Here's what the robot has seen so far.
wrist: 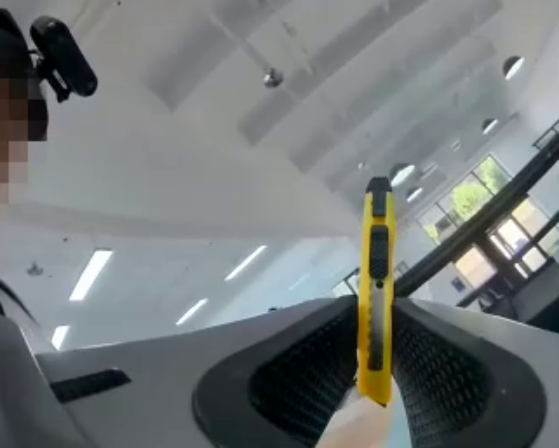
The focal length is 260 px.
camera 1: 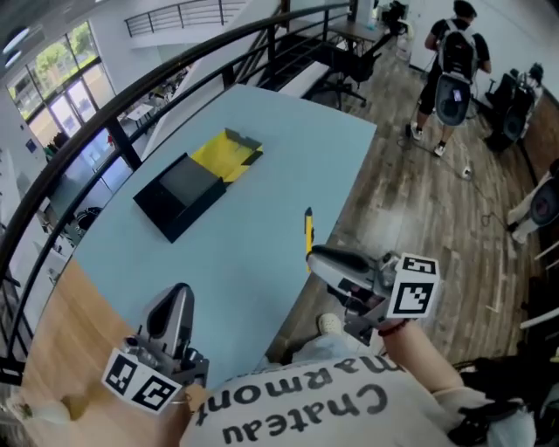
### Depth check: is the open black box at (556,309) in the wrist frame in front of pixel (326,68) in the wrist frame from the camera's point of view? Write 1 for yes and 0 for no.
1

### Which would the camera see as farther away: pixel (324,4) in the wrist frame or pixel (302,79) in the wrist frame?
pixel (302,79) in the wrist frame

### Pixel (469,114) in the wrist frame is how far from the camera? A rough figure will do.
~5.3 m

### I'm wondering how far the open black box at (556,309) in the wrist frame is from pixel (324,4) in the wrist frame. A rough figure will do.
~3.3 m

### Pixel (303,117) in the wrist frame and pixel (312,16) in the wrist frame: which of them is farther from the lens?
pixel (303,117) in the wrist frame

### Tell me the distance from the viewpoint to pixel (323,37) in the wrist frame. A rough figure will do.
~2.7 m

